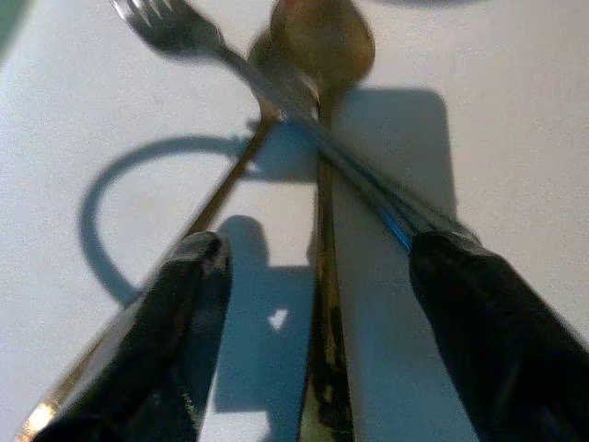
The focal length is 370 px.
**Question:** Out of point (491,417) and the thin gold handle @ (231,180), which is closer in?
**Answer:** point (491,417)

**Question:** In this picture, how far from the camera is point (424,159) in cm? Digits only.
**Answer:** 12.9

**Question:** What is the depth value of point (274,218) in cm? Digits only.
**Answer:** 12.0

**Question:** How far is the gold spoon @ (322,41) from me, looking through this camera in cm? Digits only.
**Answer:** 13.9

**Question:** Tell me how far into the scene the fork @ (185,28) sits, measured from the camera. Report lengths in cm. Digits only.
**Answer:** 13.7

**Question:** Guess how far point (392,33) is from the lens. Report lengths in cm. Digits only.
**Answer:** 14.4

